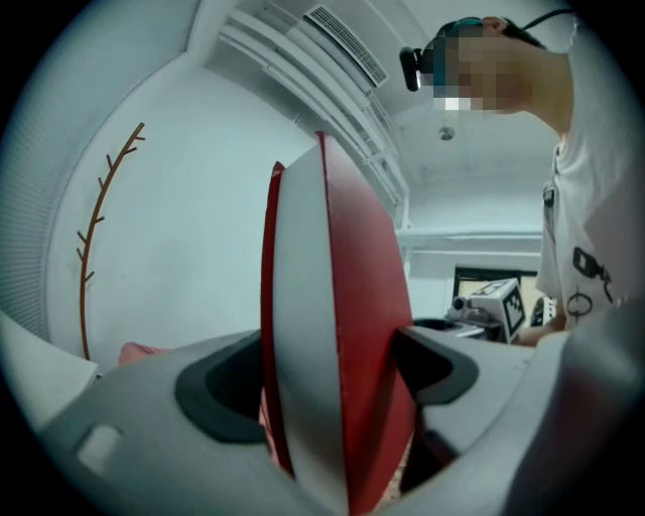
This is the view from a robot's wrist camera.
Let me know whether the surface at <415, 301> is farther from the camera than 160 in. Nope
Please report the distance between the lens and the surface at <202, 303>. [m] 0.839 m
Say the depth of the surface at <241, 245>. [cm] 102.2 cm
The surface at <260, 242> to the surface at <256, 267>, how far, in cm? 19.8 cm
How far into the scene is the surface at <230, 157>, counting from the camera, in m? 0.895 m
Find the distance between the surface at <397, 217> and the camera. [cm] 212.1 cm
